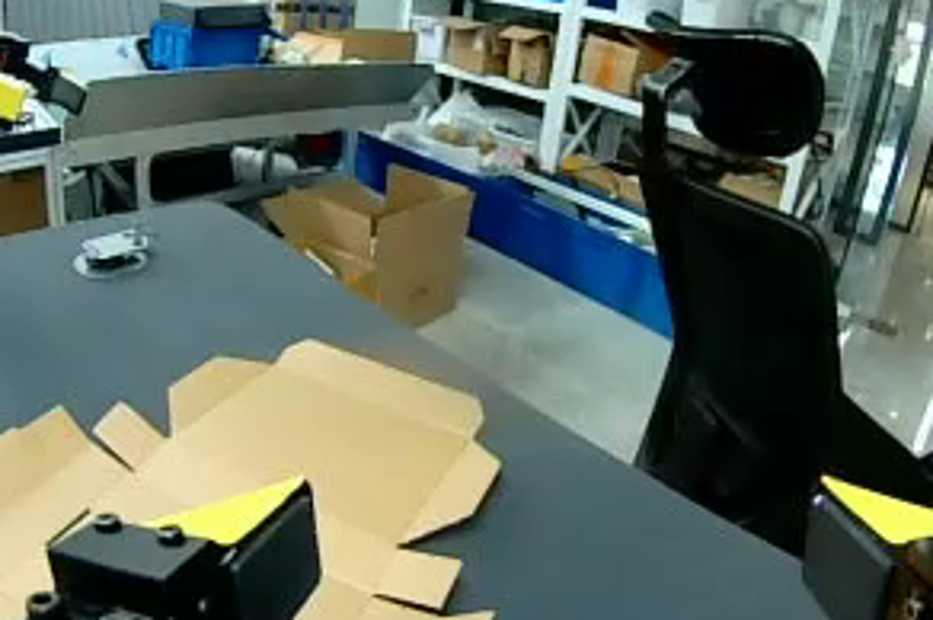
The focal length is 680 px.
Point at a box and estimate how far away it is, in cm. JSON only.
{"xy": [388, 244], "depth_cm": 188.5}
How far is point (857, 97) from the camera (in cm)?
237.9
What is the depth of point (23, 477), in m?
0.33
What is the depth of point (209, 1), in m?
2.01
